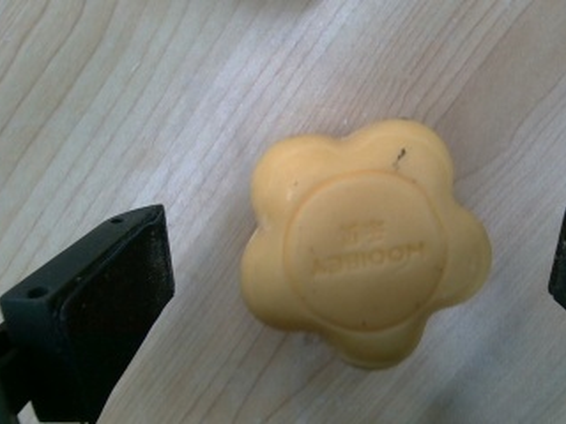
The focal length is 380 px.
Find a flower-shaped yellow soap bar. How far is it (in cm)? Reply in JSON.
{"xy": [368, 253], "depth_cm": 8.9}
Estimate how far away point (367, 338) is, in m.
0.09
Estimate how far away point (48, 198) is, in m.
0.12
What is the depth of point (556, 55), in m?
0.12
